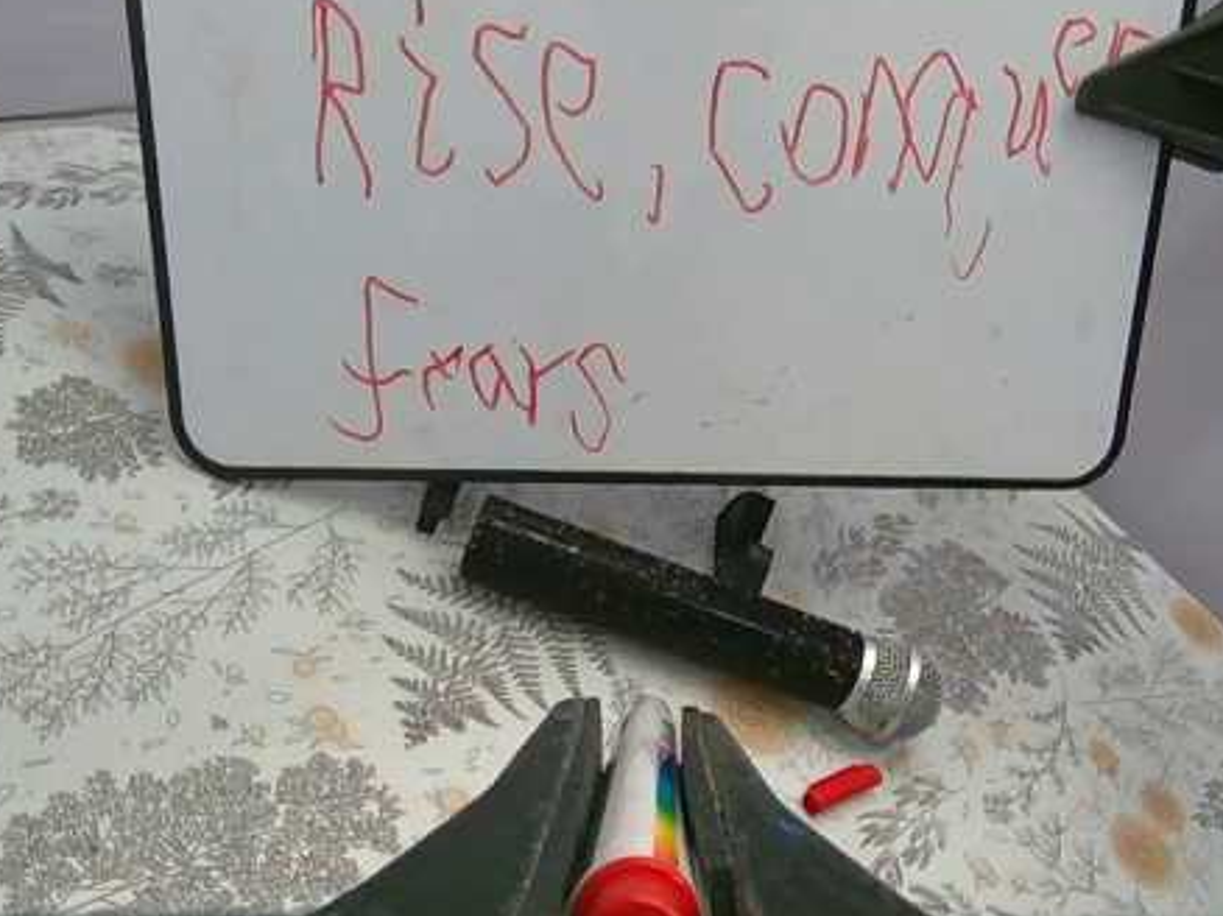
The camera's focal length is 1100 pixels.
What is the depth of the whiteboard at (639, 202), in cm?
45.3
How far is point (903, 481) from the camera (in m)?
0.50
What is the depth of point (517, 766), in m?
0.12
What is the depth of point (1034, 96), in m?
0.44
